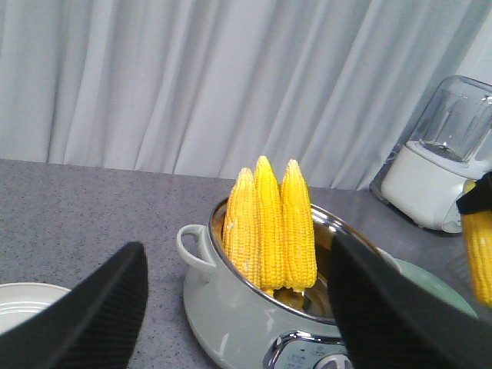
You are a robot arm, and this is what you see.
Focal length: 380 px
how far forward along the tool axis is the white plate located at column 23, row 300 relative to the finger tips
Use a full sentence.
Measured along the approach axis, the fingertips are short of the white plate located at column 23, row 300 by 24.3 centimetres.
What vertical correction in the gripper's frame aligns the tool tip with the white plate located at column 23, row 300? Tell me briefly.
Go 22.0 centimetres down.
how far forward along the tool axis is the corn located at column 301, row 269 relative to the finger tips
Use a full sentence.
Measured along the approach axis, the fingertips are short of the corn located at column 301, row 269 by 31.0 centimetres.
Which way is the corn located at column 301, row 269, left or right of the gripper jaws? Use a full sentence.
Measured against the claw, the corn located at column 301, row 269 lies right.
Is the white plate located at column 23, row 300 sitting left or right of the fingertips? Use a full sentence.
To line up with the white plate located at column 23, row 300, the gripper must shift left.
